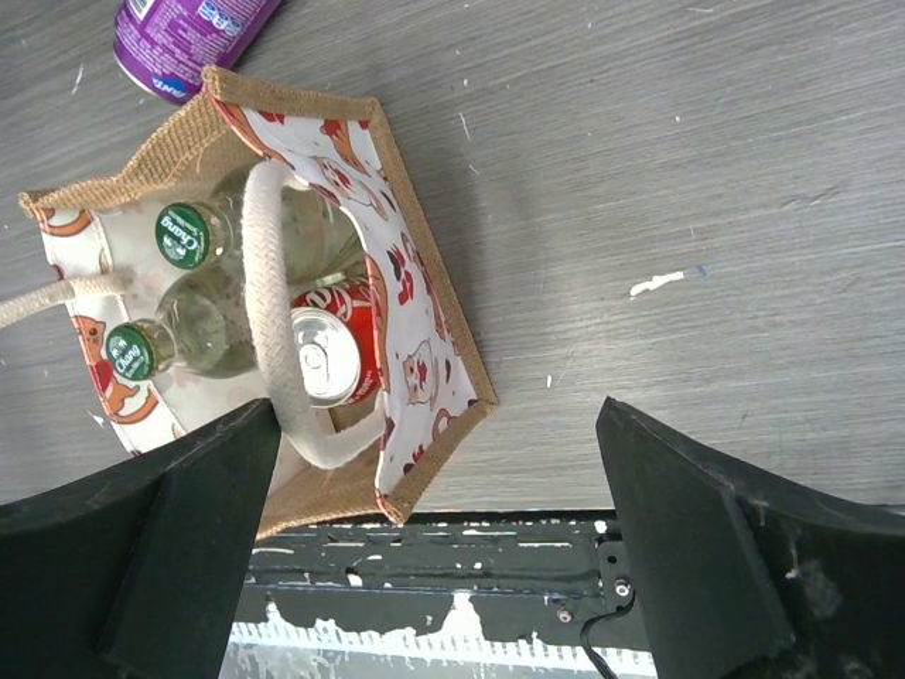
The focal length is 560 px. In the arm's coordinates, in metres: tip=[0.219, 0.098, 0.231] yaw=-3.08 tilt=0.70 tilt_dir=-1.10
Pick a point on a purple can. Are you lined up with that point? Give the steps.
Purple can: at (167, 38)
Spot straight below the gripper: (554, 295)
Offset right in the picture ~ -0.220 m
Offset up in the picture ~ 0.152 m
Picture right, in the arm's axes = (cos(yaw), sin(yaw)) = (cos(-3.08), sin(-3.08)) = (-0.998, -0.062)
Picture up, in the arm's axes = (-sin(yaw), cos(yaw)) = (0.062, -0.998)
Move = offset right * picture right + offset up * picture up = -0.220 * (-0.998, -0.062) + 0.152 * (0.062, -0.998) = (0.229, -0.138) m
New position = tip + move = (0.219, 0.098) + (0.229, -0.138) = (0.448, -0.040) m
Length of the move = sqrt(0.229**2 + (-0.138)**2) = 0.267 m
Lined up (within 0.02 m)? 0.267 >= 0.02, so no
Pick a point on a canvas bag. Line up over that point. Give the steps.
Canvas bag: at (334, 140)
Spot straight below the gripper: (554, 295)
Offset right in the picture ~ -0.120 m
Offset up in the picture ~ 0.092 m
Picture right, in the arm's axes = (cos(yaw), sin(yaw)) = (cos(-3.08), sin(-3.08)) = (-0.998, -0.062)
Picture up, in the arm's axes = (-sin(yaw), cos(yaw)) = (0.062, -0.998)
Move = offset right * picture right + offset up * picture up = -0.120 * (-0.998, -0.062) + 0.092 * (0.062, -0.998) = (0.125, -0.084) m
New position = tip + move = (0.219, 0.098) + (0.125, -0.084) = (0.344, 0.014) m
Length of the move = sqrt(0.125**2 + (-0.084)**2) = 0.151 m
Lined up to begin with (within 0.02 m)? 0.151 >= 0.02, so no
